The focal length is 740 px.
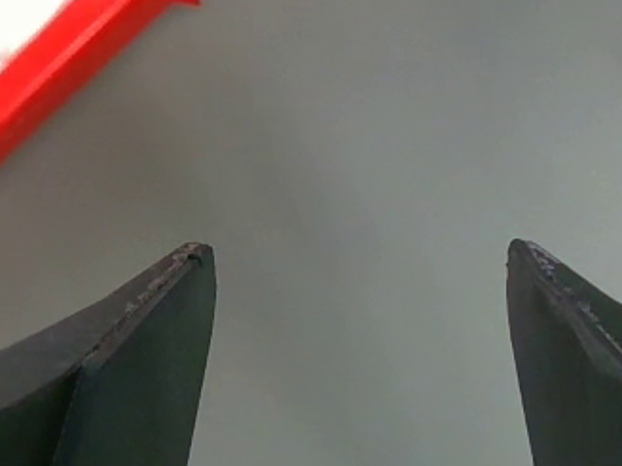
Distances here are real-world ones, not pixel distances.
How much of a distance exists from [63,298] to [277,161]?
12.0cm

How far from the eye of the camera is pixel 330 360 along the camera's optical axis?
1.035 ft

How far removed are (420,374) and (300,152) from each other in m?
0.103

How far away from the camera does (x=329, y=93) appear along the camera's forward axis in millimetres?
290

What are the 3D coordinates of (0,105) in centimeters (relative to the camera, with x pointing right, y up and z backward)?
(-10.0, 4.2, -24.2)

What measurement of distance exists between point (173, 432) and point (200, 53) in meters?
0.207

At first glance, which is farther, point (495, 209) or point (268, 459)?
point (268, 459)

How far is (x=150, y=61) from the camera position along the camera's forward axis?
12.05 inches

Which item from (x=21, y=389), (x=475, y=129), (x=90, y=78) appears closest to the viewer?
(x=21, y=389)

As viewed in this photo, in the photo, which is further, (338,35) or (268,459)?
(268,459)

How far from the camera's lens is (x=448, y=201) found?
0.287m

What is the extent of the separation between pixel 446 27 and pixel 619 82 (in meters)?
0.067

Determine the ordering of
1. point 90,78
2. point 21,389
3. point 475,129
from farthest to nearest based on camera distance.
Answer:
point 90,78 → point 475,129 → point 21,389

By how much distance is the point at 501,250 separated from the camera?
0.286m

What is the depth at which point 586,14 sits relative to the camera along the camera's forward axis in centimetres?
25.8

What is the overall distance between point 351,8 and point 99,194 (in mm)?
136

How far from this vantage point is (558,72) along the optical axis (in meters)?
0.265

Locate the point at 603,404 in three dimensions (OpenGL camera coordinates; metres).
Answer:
(0.035, -0.021, -0.089)

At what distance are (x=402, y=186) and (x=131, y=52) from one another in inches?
4.96

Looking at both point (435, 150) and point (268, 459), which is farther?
point (268, 459)

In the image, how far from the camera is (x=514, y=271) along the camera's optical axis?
143 mm

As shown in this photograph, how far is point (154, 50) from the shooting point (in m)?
0.305

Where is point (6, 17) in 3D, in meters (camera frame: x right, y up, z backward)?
(-0.106, 0.075, -0.258)
